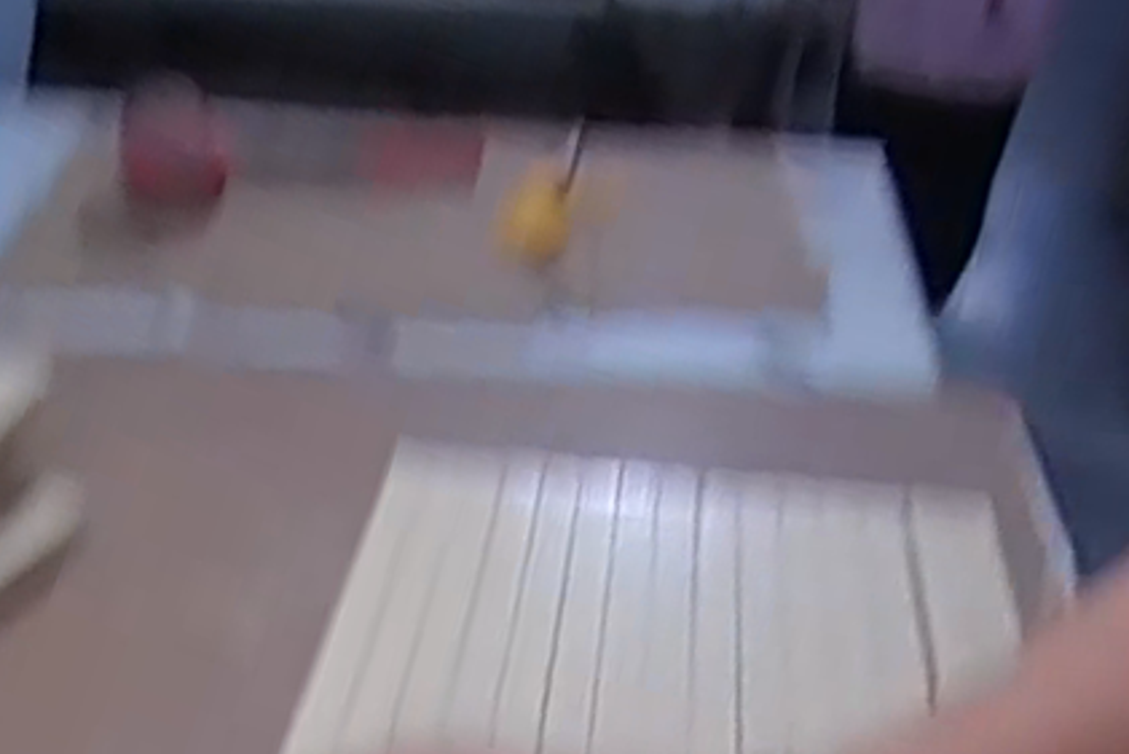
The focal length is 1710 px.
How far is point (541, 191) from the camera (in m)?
1.394
